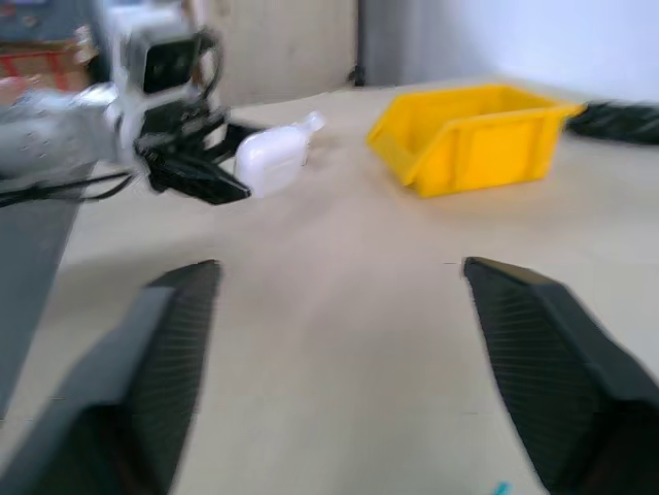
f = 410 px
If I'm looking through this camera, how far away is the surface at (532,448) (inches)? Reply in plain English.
The distance between the lens and the surface at (532,448) is 2.9 inches.
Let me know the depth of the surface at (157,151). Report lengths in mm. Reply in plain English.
Along the camera's viewing axis, the surface at (157,151) is 290 millimetres out.
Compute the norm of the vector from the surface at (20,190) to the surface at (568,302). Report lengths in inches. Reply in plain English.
The estimated distance from the surface at (568,302) to the surface at (20,190) is 14.5 inches.
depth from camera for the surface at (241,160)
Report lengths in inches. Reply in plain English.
The estimated depth of the surface at (241,160) from the camera is 10.2 inches.
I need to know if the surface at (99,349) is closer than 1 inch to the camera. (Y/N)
N
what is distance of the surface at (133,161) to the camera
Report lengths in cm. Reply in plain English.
Seen from the camera, the surface at (133,161) lies at a depth of 29.8 centimetres.
